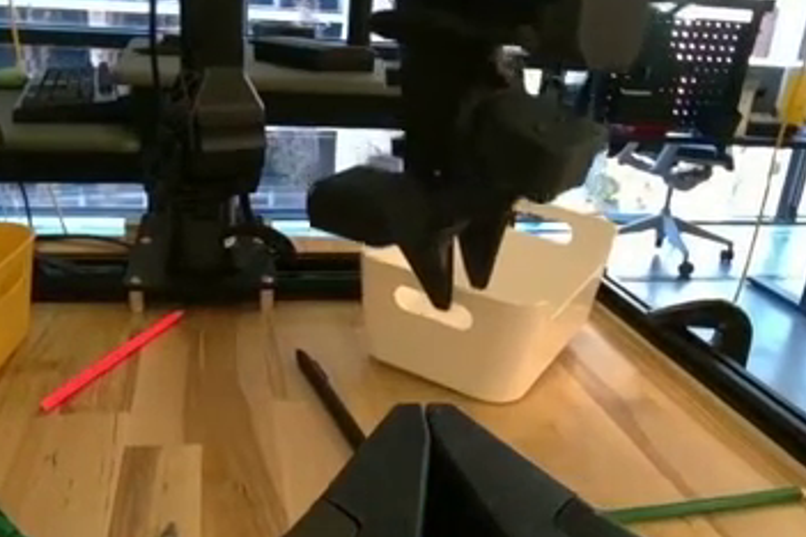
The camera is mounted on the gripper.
Question: How far should I advance the hand so its fingertips are level with the white bin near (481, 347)? Answer in cm.
Answer: 35.4

Question: Estimate the left/right move needed to align the gripper with the white bin. Answer in cm. Count left as positive.
Answer: -6.8

